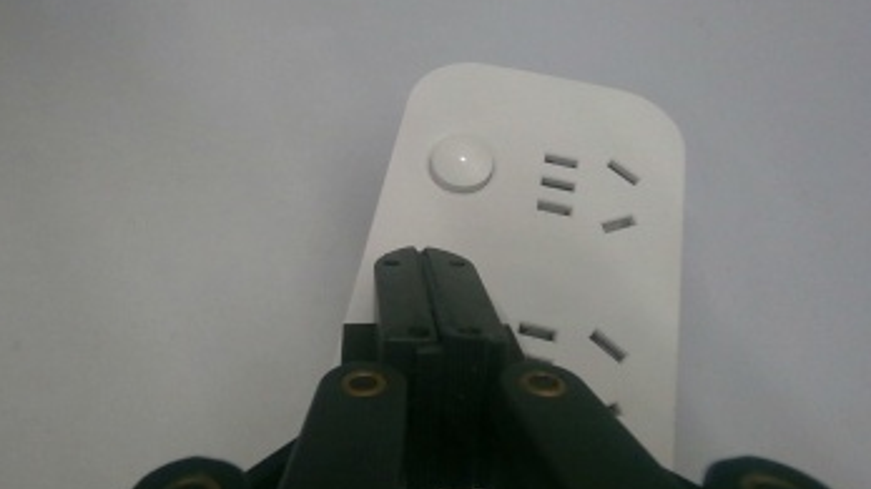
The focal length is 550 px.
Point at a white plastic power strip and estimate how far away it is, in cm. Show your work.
Position in the image: (533, 181)
Endpoints: (381, 203), (677, 288)
Apparent span = √((677 − 381)² + (288 − 203)²) = 308 px
Real span ≈ 6.5 cm
Distance = focal length × real span ÷ apparent span = 550 × 6.5 ÷ 308 = 11.6 cm
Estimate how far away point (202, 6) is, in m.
0.186
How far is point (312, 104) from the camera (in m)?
0.171
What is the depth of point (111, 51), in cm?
17.9
